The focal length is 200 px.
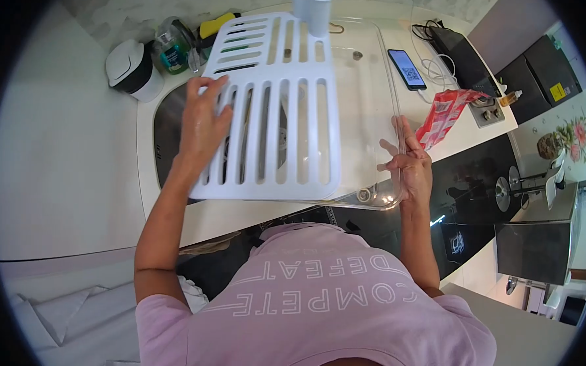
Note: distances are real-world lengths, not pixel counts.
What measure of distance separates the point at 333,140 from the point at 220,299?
0.24 metres

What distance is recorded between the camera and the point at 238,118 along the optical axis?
28.3 centimetres

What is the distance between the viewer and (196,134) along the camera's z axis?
0.744 ft

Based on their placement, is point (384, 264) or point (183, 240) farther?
point (183, 240)

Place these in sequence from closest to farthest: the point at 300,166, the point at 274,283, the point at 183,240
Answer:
1. the point at 274,283
2. the point at 300,166
3. the point at 183,240

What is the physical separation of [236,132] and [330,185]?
152 mm

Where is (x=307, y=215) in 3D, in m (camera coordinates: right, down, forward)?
(0.092, 0.209, 1.279)

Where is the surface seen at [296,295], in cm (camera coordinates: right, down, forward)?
(0.3, 11.4, 18.3)

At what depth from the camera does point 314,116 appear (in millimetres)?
271

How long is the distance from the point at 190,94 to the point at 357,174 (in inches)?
15.06

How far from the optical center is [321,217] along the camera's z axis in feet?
4.22

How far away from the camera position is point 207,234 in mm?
445

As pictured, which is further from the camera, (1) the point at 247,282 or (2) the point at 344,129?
(2) the point at 344,129

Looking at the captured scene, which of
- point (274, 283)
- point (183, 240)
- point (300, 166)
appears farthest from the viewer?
point (183, 240)

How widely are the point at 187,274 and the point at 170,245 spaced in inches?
49.72

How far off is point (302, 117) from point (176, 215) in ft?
0.73

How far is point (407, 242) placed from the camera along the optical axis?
0.28 meters

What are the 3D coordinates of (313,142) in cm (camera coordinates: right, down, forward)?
(2.7, -5.4, 26.5)

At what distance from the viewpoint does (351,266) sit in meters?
0.21

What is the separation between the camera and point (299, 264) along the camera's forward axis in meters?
0.23

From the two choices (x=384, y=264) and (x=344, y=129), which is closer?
(x=384, y=264)

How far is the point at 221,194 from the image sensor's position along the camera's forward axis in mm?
266

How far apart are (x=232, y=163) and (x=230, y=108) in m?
0.09
